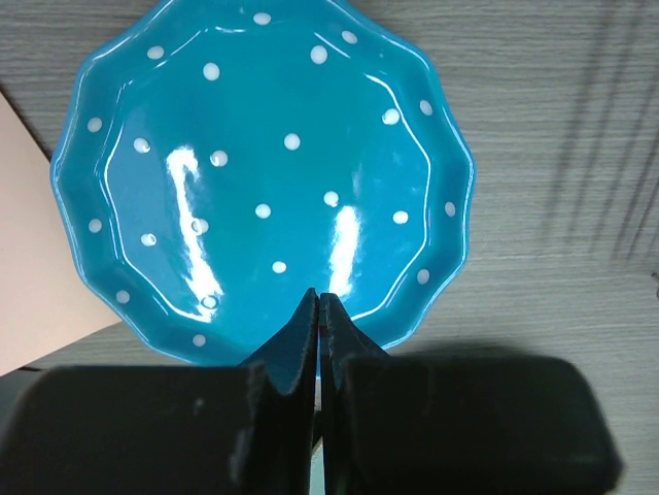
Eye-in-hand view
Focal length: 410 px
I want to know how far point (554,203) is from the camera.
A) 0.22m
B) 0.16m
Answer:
A
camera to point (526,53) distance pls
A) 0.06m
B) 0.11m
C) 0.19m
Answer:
C
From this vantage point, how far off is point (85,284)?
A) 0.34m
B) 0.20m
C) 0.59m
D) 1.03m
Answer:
B
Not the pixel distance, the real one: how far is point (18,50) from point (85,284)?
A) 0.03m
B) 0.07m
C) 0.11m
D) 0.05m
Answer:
C
